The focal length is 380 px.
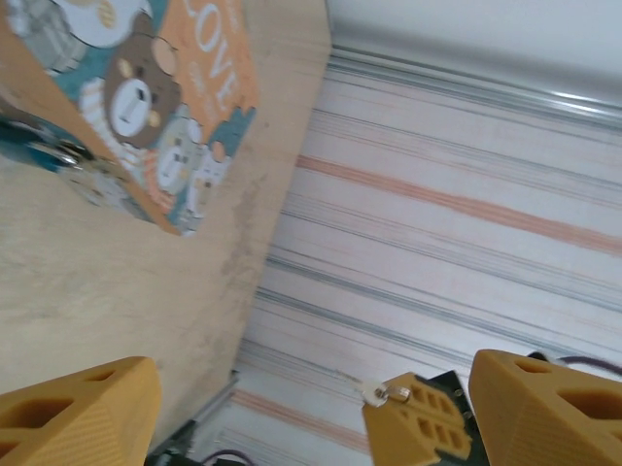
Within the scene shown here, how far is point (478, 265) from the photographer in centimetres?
77.3

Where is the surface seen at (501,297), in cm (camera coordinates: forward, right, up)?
(76.4, 39.0, -13.0)

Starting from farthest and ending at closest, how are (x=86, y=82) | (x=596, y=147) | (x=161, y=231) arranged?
(x=596, y=147)
(x=161, y=231)
(x=86, y=82)

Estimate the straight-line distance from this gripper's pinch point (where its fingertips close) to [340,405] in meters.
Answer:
0.774

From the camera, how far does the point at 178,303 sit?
437 millimetres

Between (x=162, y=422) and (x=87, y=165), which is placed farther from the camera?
(x=162, y=422)

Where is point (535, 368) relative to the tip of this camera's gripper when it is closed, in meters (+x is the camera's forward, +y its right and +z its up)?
(-0.014, 0.046, 0.006)

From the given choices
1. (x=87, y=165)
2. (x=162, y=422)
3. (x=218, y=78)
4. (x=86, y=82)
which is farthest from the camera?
(x=162, y=422)

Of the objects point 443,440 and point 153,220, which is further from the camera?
point 153,220

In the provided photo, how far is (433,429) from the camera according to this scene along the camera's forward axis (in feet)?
0.662

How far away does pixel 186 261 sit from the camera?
426 millimetres

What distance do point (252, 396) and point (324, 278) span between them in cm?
29.8

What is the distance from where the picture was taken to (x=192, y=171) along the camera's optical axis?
0.769 feet

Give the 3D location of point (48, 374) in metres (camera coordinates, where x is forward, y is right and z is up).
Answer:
(0.268, -0.185, -0.101)

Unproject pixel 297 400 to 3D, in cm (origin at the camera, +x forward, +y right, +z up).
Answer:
(80.2, -2.1, -35.4)

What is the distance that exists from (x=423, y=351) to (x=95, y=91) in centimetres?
76.9

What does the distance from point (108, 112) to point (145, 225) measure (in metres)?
0.192

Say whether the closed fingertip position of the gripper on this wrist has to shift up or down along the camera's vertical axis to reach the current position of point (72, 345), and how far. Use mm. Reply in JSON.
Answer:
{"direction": "down", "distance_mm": 50}

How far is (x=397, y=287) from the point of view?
2.596 feet

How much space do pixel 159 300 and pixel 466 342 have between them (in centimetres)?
62.3

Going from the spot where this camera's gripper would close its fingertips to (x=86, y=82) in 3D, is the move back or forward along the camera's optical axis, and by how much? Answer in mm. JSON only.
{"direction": "forward", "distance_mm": 46}

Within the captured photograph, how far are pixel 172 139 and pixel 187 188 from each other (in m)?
0.038

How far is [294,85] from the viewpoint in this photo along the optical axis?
0.610m

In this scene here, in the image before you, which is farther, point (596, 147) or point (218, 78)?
point (596, 147)

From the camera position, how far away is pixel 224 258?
54.1cm

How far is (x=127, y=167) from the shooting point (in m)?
0.175

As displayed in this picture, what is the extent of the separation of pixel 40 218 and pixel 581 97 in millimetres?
912
